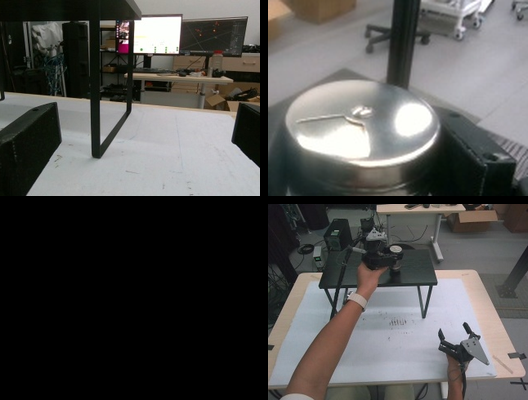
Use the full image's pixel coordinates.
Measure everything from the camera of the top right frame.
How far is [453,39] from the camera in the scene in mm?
2578

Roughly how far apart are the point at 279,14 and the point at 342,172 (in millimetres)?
2242

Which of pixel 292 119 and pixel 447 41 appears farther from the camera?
pixel 447 41

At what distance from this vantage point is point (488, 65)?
7.484ft

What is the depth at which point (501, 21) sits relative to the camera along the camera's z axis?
9.688 feet

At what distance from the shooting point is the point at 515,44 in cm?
259.7

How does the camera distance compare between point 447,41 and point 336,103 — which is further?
point 447,41

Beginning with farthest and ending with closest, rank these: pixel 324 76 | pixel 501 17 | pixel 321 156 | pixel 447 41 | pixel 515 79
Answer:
pixel 501 17, pixel 447 41, pixel 515 79, pixel 324 76, pixel 321 156

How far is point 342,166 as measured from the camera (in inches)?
2.48

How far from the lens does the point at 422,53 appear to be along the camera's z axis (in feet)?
7.71

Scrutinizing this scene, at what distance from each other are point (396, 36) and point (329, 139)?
4.358 feet

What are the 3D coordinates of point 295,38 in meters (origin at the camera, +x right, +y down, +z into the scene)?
(-0.753, -0.443, 2.351)

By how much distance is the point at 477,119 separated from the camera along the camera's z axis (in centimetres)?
178.1

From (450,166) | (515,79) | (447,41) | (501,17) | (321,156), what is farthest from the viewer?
(501,17)

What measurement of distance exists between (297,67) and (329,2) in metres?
0.78

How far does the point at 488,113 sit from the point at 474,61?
0.58m

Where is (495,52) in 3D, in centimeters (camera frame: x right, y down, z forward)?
(64.3, -30.7, 245.9)

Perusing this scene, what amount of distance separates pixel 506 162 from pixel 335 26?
2631 mm

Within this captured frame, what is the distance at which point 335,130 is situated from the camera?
0.07 metres

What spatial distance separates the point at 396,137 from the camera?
2.81 inches

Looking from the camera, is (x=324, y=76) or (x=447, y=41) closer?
(x=324, y=76)

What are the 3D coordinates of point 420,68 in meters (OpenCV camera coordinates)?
(0.129, -0.182, 2.162)

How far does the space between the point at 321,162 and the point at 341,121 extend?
13 millimetres
